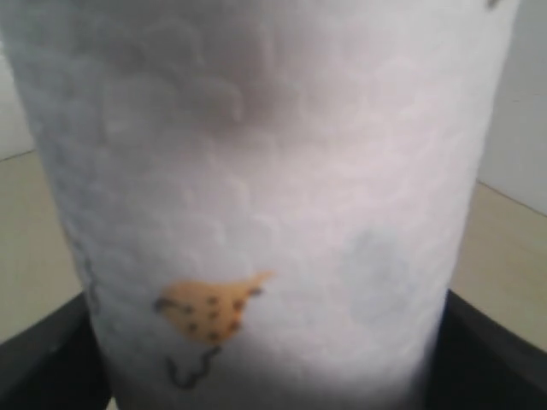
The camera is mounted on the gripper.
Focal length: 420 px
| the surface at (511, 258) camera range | 38 centimeters |
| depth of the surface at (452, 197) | 6 centimeters |
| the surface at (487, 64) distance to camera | 6 centimeters |
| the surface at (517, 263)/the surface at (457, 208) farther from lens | The surface at (517, 263) |
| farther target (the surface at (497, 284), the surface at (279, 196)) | The surface at (497, 284) |
